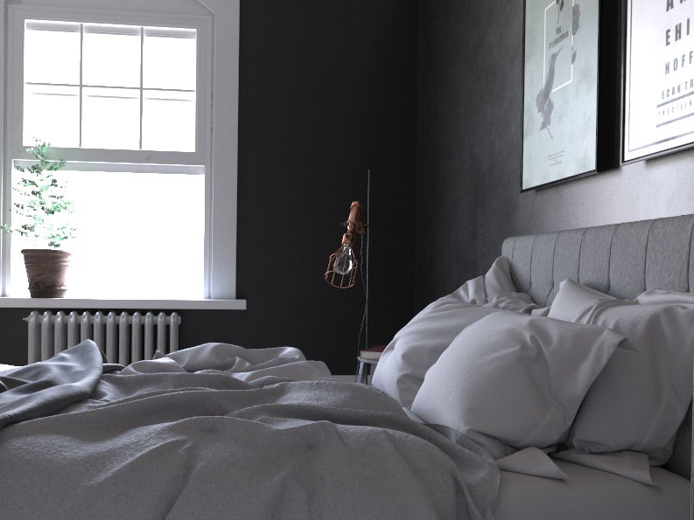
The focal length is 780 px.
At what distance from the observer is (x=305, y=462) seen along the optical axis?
194cm

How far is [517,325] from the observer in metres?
2.30

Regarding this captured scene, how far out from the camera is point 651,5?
2.68 m

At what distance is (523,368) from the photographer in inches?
86.8

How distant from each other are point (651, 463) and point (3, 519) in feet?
5.51

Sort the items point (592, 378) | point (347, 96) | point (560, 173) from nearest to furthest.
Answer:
point (592, 378)
point (560, 173)
point (347, 96)

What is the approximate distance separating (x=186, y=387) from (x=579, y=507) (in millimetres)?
1374

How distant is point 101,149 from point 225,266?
1235mm

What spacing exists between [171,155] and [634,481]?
443 centimetres

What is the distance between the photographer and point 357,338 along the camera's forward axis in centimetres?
602

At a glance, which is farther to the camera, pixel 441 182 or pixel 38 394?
pixel 441 182

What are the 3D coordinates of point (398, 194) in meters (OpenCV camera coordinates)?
(0.40, -0.51, 6.09)

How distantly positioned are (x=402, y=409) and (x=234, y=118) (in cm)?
382

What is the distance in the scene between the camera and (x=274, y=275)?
19.5 ft

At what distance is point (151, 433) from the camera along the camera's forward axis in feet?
6.60

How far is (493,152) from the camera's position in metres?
4.36

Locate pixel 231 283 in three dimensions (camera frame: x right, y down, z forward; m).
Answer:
(-0.86, 0.18, 5.74)

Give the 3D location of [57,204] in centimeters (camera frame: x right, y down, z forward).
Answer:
(-211, -40, 563)

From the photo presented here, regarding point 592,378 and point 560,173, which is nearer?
point 592,378

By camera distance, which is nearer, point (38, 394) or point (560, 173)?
point (38, 394)

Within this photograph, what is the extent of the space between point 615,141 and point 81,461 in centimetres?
223

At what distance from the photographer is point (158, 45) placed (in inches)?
226

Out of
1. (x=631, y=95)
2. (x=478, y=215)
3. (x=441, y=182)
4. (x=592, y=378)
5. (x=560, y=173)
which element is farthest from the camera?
(x=441, y=182)
